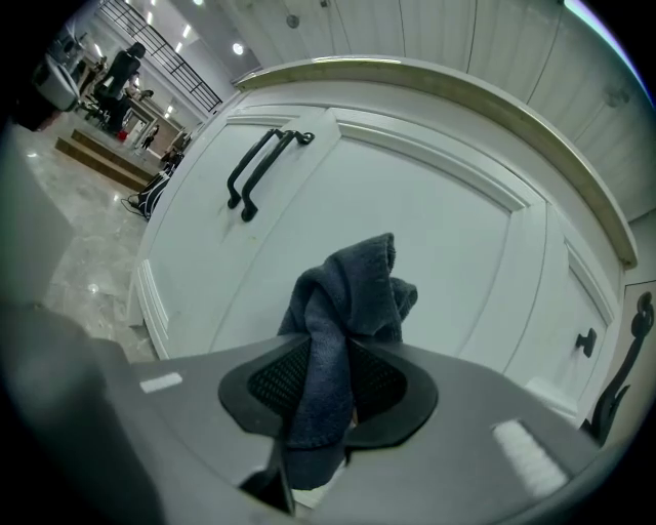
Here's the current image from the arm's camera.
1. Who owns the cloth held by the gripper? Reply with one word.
Unknown
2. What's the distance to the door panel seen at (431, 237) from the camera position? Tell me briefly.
Maybe 0.104 m.
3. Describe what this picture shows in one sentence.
A gripper holds a bunched dark blue-grey cloth in front of white cabinet doors with black handles, with a large room visible in the background on the left.
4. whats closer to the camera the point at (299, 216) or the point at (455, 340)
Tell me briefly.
Should be the point at (455, 340).
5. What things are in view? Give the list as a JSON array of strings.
["dark blue-grey cloth", "gripper", "white cabinet doors", "black handles", "shiny tiled floor", "ceiling lights"]
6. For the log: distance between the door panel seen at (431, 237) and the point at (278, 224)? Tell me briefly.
Around 0.129 m, point to point.
